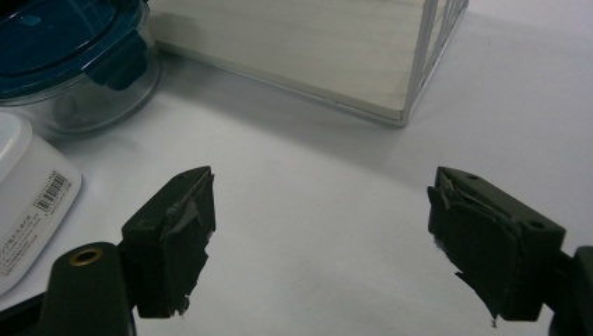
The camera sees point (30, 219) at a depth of 0.19 metres.
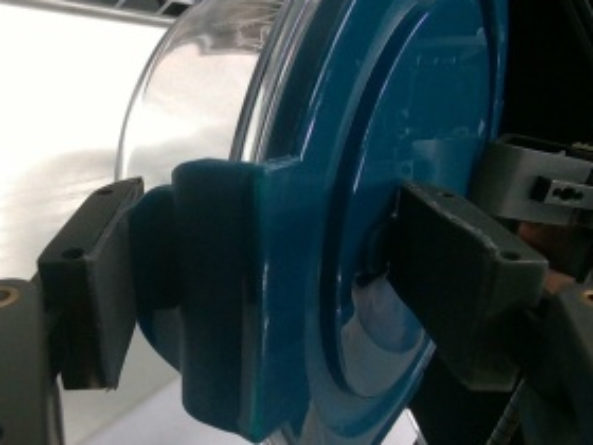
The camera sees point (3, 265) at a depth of 0.29 metres.
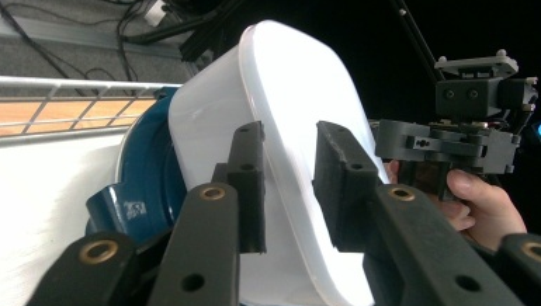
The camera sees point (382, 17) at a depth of 1.10 metres.
